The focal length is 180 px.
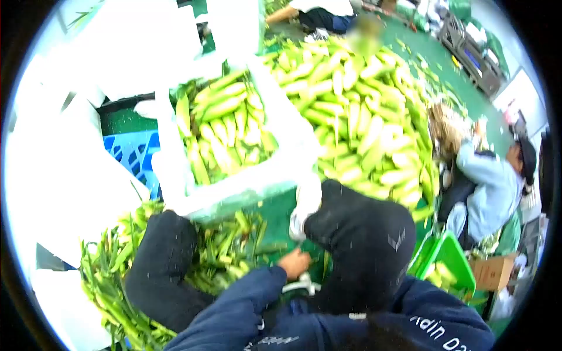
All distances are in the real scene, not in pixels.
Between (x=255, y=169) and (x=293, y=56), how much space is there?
860mm

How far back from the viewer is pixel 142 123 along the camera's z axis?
85.3 cm

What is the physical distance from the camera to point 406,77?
68.6 cm

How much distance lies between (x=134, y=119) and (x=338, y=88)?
1.229m

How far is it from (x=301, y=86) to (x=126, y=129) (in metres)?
1.149

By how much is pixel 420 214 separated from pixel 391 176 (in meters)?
0.431

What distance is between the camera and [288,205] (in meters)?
0.775

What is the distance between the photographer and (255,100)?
2.347 feet

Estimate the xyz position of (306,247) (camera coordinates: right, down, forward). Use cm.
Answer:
(11.7, 31.6, 70.4)

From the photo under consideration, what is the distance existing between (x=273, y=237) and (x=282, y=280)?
0.883ft

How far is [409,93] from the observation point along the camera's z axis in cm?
70.3

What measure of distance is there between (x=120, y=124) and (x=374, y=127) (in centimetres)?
153.4

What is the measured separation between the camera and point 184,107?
638mm

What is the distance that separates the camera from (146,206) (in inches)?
21.51

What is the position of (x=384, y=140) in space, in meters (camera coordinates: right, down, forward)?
(0.443, -0.133, 0.647)

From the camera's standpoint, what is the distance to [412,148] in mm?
713

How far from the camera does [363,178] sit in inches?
27.72

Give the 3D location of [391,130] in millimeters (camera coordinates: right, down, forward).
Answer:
(495, -186, 661)
